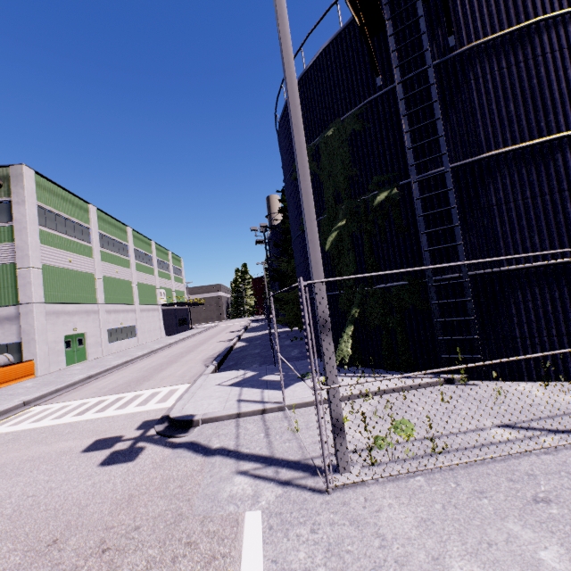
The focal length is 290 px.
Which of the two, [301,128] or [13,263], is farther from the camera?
[13,263]

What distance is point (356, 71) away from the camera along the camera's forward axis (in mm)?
9828

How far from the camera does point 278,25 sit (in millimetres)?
4863

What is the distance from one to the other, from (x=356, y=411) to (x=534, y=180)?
739 cm

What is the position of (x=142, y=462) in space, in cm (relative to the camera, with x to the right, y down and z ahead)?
(-301, 373, 601)

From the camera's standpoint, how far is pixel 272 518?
3902 mm

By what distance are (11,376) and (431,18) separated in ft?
87.3

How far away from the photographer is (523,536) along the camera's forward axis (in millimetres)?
3066

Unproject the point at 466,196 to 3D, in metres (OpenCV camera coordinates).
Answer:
(5.06, -2.48, 7.99)

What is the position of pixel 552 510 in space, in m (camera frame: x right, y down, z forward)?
(3.13, 2.64, 3.35)

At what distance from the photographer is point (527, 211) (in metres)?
7.38

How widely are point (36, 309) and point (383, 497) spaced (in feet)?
81.0

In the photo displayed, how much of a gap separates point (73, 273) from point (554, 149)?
3080cm

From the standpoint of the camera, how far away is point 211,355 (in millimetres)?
19828

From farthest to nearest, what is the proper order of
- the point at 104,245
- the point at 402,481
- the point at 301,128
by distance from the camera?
the point at 104,245 > the point at 301,128 > the point at 402,481

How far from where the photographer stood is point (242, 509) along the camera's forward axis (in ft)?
13.8

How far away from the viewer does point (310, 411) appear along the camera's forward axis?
7.26m

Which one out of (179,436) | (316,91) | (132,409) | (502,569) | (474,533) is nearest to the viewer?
(502,569)

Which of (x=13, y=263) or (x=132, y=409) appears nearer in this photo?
(x=132, y=409)

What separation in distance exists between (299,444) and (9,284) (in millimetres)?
24497

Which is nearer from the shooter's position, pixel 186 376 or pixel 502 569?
pixel 502 569

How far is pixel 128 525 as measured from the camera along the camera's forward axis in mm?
4180

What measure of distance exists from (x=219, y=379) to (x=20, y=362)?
1597 cm
